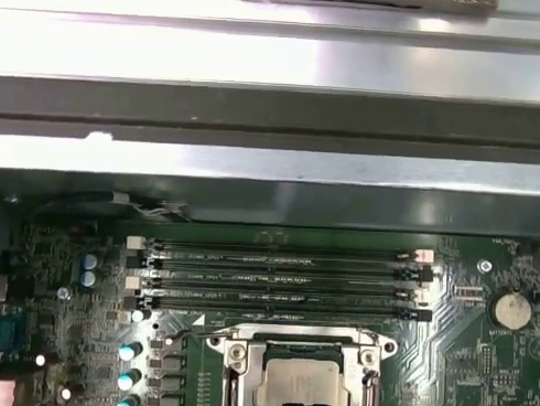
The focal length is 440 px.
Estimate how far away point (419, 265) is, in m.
0.226
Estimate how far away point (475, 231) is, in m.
0.227
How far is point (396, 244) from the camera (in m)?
0.238
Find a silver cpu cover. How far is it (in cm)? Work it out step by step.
Location: (277, 364)
Edges: (222, 391), (378, 396)
Span in the image = √((378 - 222)² + (396 - 391)²) = 156 px
True span ≈ 8.2 cm
Distance from the camera = focal length · true span / span in the image = 440 · 8.2 / 156 = 23.1 cm
